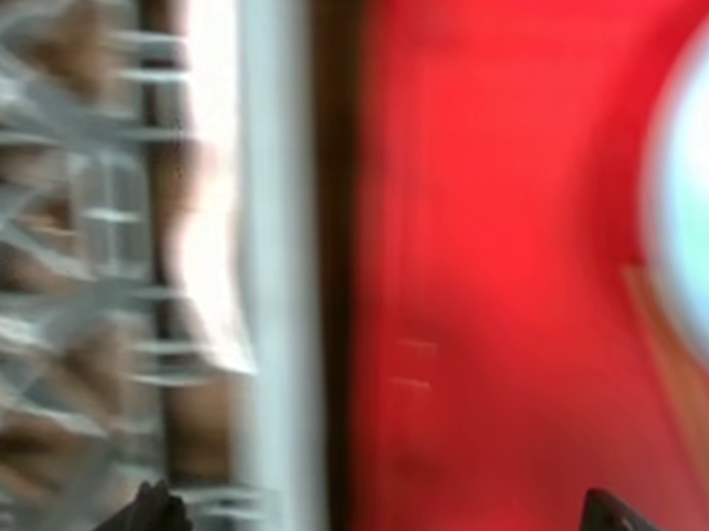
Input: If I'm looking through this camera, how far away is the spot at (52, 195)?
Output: 21.9 centimeters
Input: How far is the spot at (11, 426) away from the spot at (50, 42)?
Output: 13.1 centimeters
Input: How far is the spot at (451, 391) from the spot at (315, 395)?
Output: 5.2 centimeters
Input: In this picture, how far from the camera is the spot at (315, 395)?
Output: 24.5 centimeters
